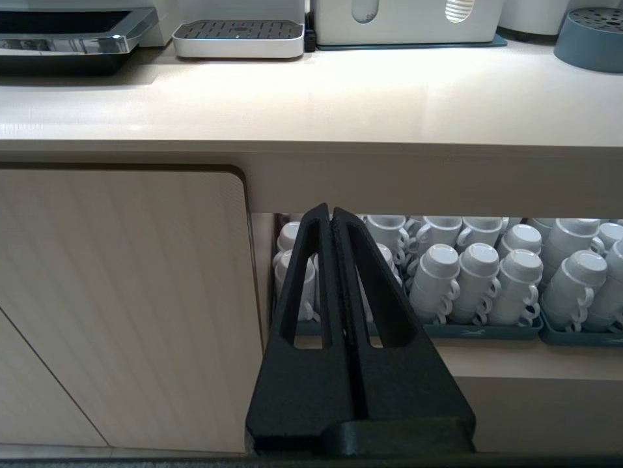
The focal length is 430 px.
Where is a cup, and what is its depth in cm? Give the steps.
Location: (483, 227)
Opposite edges: (458, 234), (498, 234)
Size in pixels = 498 - 458 = 40 px
True size ≈ 7.8 cm
Depth = focal length · true size / size in pixels = 430 · 7.8 / 40 = 83.8 cm
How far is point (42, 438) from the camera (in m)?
1.050
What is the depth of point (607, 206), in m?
0.499
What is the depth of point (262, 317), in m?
0.684
